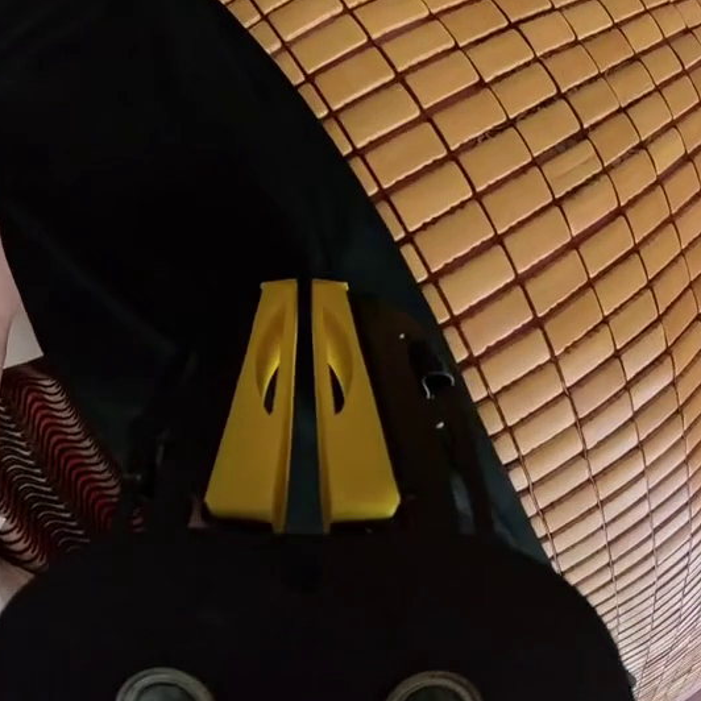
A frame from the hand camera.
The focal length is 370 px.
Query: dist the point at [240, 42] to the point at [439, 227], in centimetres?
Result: 14.7 cm
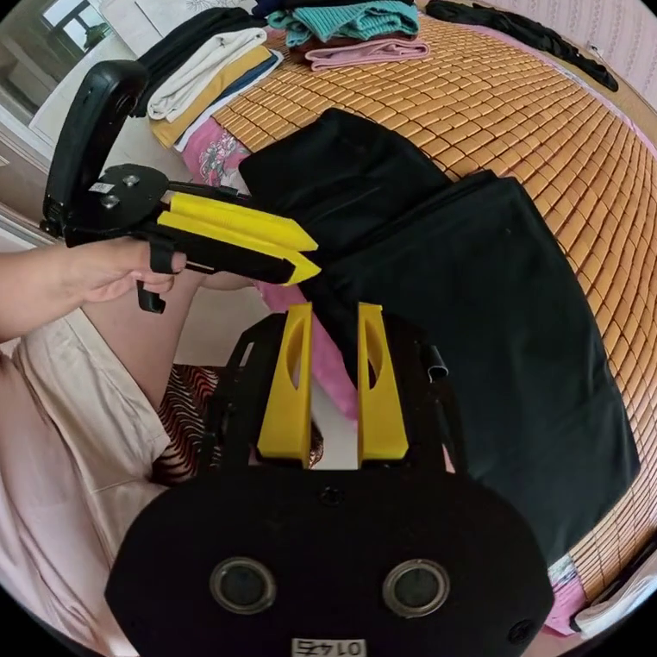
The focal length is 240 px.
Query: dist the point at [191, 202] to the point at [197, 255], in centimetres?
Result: 3.3 cm
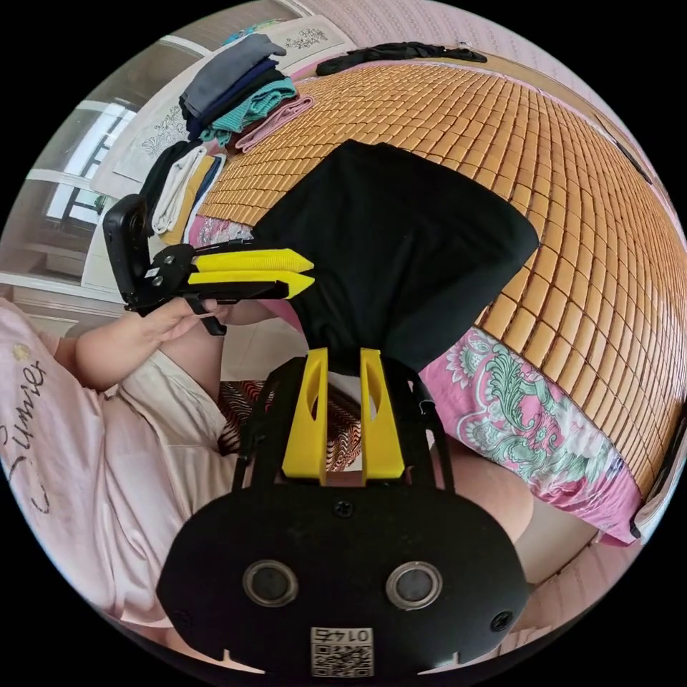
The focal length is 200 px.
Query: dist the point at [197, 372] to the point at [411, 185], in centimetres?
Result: 44.1 cm
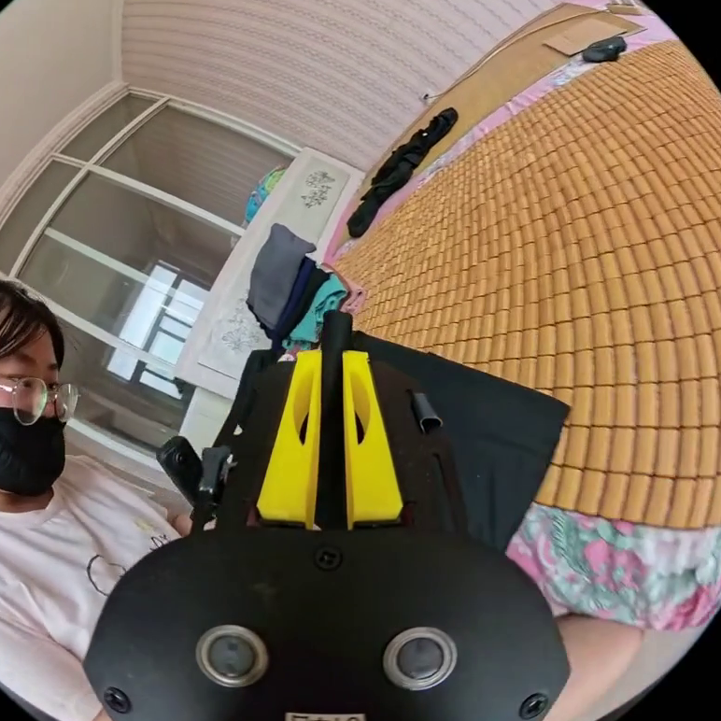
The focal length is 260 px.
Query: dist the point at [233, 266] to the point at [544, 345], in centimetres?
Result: 149.3 cm
